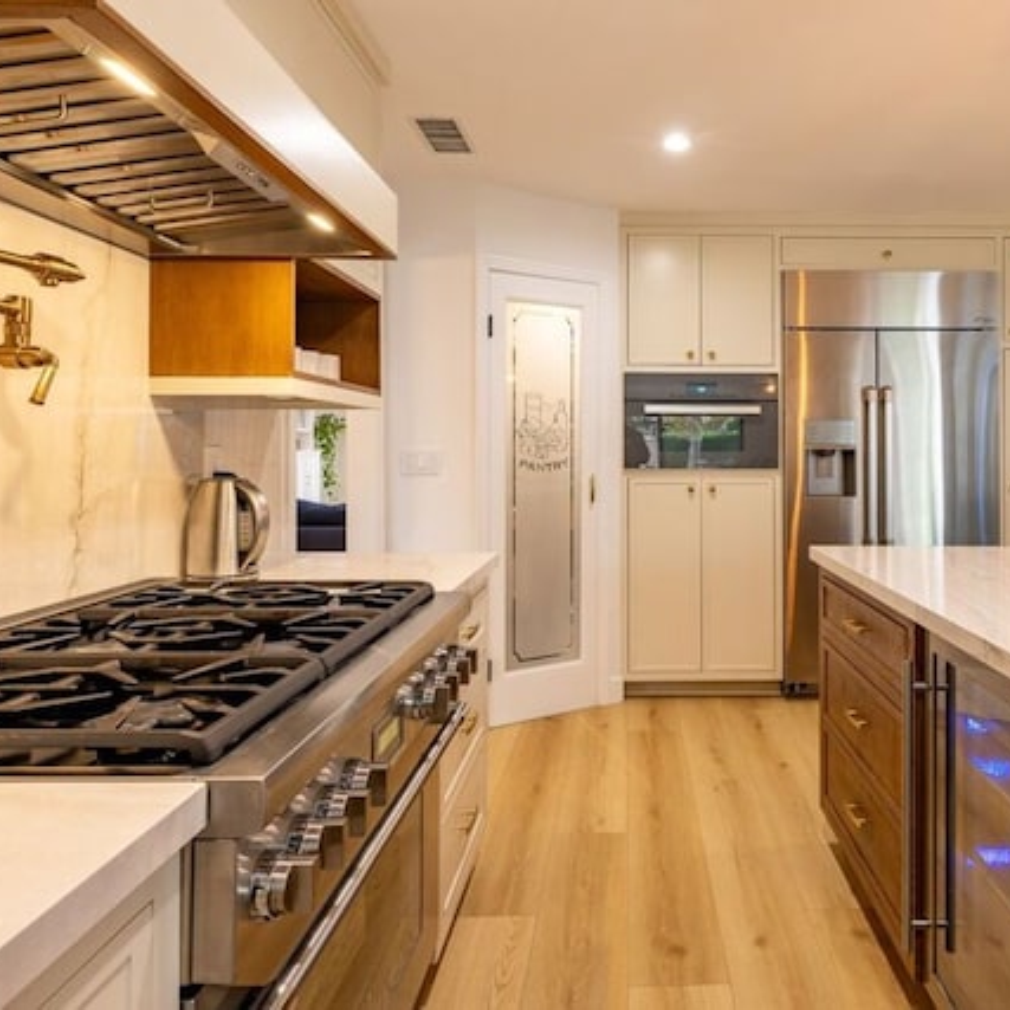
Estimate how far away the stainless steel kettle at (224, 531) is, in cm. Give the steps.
Opposite edges: (224, 471), (224, 577)
Real size ≈ 24.5 cm
Apparent size = 577 - 471 = 106 px
Focal length ≈ 840 px
Distance = focal length * real size / apparent size = 840 * 24.5 / 106 = 194.2 cm
